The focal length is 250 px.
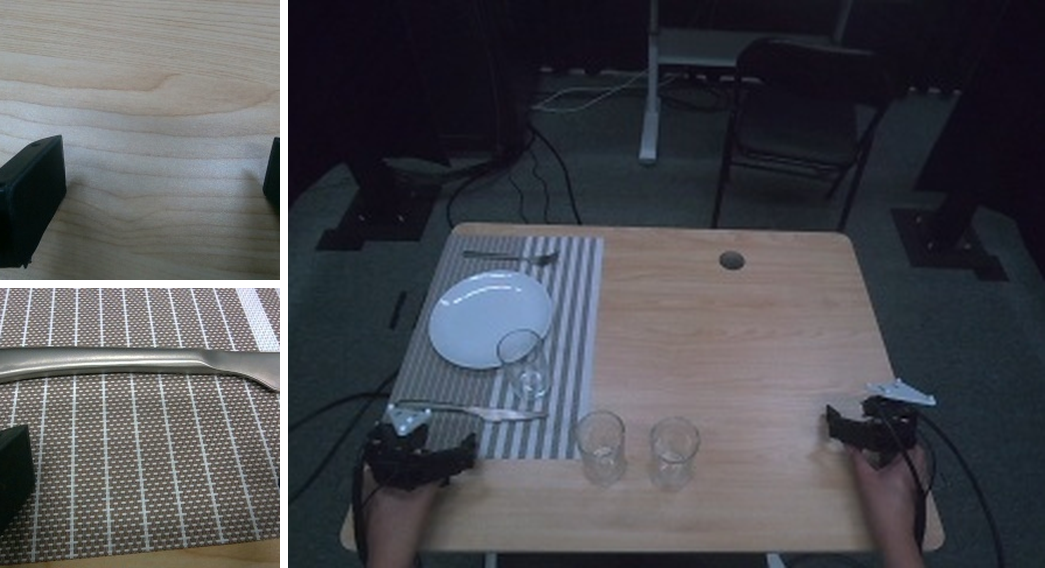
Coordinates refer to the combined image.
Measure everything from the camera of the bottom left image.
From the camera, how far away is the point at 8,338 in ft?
0.40

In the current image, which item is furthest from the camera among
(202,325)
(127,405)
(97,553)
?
(202,325)

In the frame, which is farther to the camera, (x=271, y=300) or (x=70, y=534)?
(x=271, y=300)

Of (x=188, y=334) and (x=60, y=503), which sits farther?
(x=188, y=334)

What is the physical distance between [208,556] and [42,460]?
0.227 feet

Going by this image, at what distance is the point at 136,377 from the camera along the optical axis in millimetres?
115

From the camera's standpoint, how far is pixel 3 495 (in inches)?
2.63

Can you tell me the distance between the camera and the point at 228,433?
105 millimetres

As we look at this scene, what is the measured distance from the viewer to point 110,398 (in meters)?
0.11

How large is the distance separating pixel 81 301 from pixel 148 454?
0.09 metres

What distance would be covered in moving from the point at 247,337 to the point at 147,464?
8.4cm

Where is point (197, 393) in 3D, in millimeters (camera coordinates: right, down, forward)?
(25, -15, 112)

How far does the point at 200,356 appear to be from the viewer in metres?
0.11

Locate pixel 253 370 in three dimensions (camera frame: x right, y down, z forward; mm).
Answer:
(51, -26, 114)

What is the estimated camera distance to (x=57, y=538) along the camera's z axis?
0.281 ft

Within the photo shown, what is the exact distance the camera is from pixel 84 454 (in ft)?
0.32

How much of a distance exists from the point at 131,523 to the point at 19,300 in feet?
0.42

